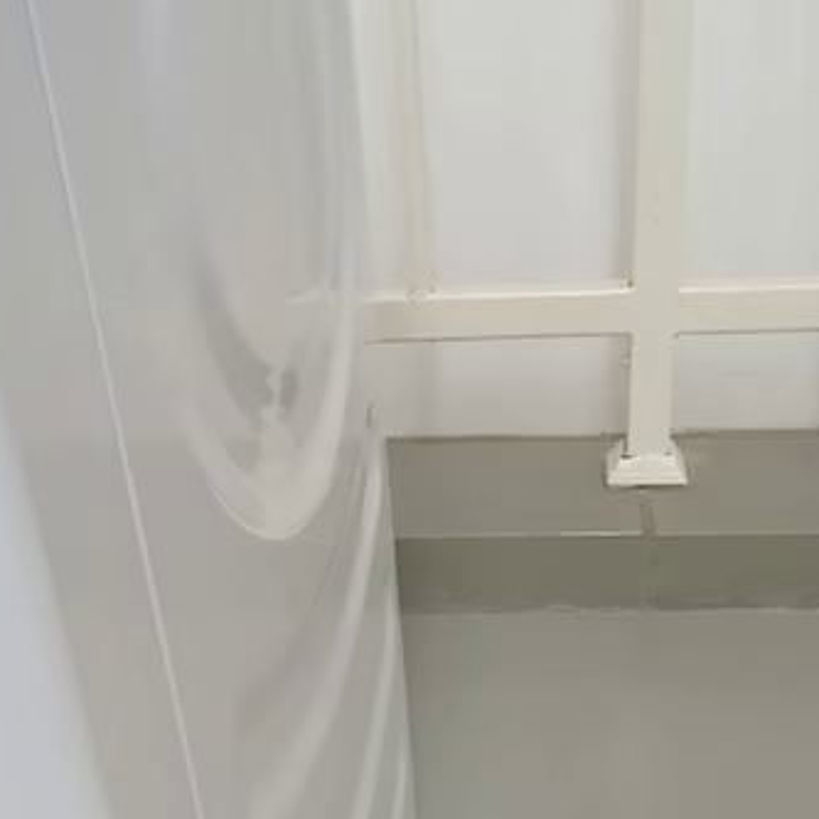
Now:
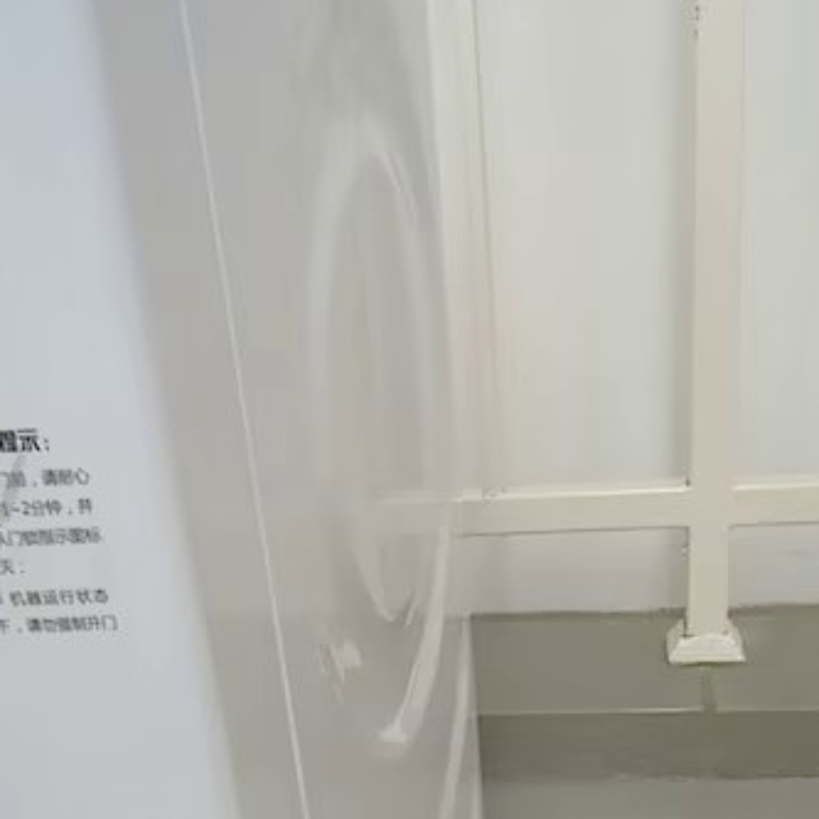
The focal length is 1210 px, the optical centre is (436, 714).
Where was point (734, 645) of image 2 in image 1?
[676, 467]
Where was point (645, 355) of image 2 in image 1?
[588, 142]
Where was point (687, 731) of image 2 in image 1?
[624, 558]
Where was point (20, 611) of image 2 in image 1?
out of view
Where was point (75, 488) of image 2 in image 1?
out of view
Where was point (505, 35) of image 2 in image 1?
out of view
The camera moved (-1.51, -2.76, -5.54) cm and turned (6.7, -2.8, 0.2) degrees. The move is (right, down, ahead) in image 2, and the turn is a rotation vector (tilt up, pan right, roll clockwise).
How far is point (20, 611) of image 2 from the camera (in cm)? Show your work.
Same point in image 1: out of view, so can't triangulate
Depth ≈ 25.9 cm
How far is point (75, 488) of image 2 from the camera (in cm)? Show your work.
Same point in image 1: out of view, so can't triangulate
Depth ≈ 24.6 cm
